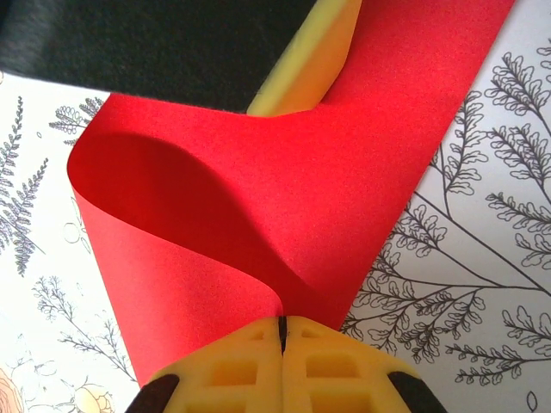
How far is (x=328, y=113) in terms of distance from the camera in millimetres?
92

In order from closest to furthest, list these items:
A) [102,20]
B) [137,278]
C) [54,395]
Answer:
1. [102,20]
2. [137,278]
3. [54,395]

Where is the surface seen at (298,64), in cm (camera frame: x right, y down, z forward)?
(0.4, -2.6, 6.1)

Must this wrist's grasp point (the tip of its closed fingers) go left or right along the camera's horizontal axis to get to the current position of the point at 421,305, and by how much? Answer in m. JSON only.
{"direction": "right", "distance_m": 0.038}

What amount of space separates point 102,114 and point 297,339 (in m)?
0.10

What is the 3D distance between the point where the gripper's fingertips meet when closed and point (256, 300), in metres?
0.01

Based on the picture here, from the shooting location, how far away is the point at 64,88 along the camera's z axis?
0.12 meters

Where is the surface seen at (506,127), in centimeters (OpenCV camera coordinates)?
(5.7, -2.0, 8.3)

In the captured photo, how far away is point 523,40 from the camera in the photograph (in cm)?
8.2

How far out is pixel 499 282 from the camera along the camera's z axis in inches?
3.34

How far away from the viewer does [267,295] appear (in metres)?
0.10

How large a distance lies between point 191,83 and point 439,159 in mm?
66

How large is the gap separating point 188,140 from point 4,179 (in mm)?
90

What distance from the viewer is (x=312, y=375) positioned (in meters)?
0.07

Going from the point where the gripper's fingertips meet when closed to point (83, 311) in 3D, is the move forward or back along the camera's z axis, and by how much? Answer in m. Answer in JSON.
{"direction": "forward", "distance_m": 0.033}

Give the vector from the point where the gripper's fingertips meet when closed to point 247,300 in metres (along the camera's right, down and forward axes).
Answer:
(-0.010, -0.008, 0.004)

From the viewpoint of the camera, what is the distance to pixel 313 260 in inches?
3.71

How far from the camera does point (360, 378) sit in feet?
0.20

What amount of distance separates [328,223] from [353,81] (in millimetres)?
39

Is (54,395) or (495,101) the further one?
(54,395)

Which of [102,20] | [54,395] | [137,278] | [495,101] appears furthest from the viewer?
[54,395]

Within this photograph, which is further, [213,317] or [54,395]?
[54,395]

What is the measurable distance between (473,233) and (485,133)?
2.6 cm

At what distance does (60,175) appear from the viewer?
0.13 m

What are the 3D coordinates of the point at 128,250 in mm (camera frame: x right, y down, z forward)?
(-47, 14, 105)
